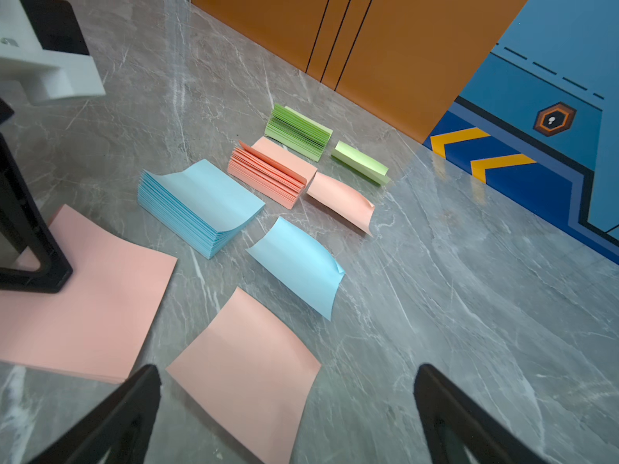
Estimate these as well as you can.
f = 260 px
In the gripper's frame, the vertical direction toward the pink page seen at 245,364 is down.
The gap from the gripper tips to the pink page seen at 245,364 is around 3.2 inches.
